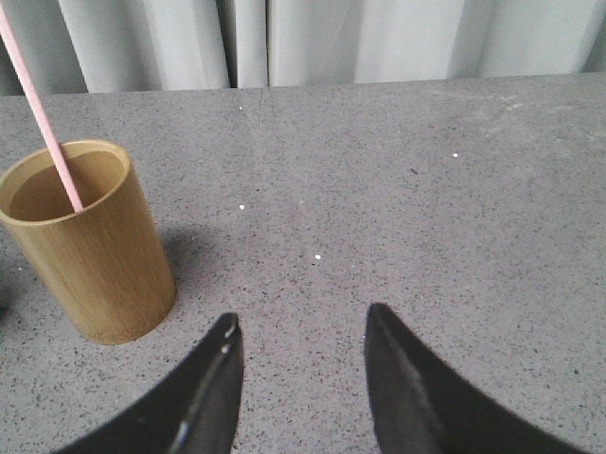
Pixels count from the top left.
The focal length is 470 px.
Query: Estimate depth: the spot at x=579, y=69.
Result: Roughly 62.3 centimeters.
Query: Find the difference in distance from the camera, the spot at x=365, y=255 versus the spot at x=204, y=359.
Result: Roughly 31.5 centimeters.
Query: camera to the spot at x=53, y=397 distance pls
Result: Roughly 31.9 centimeters.
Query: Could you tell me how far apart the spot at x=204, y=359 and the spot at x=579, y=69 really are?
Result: Roughly 69.7 centimeters.
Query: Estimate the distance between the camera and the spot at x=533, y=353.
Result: Roughly 33.2 centimeters.
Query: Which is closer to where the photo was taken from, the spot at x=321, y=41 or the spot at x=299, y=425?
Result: The spot at x=299, y=425.
